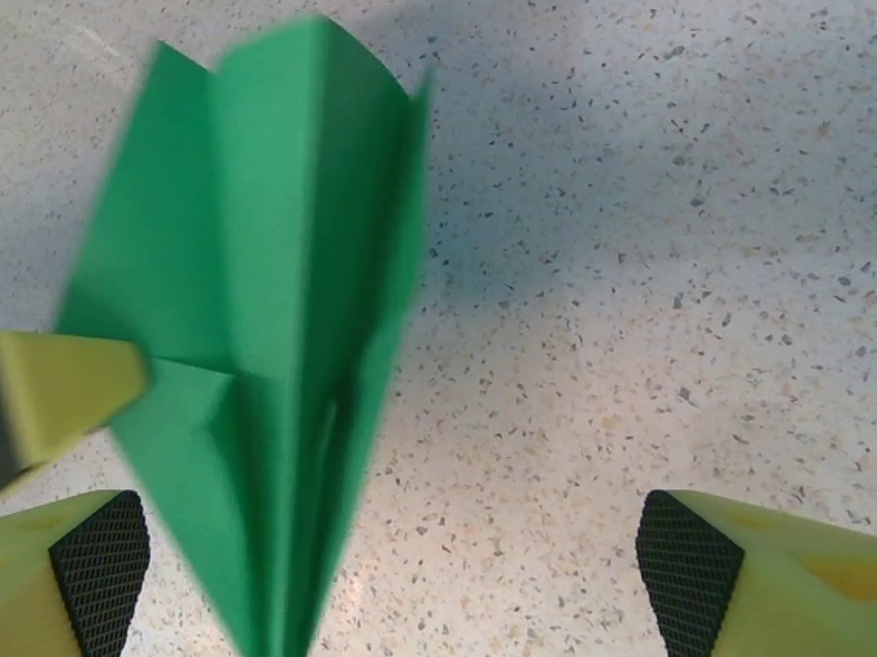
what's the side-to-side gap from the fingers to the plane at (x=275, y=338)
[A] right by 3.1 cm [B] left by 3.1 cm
B
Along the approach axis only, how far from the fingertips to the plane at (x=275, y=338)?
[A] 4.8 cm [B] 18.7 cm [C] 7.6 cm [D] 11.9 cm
C
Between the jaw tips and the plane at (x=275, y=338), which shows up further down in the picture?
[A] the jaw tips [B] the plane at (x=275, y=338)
A
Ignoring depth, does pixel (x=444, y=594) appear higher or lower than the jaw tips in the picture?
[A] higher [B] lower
B
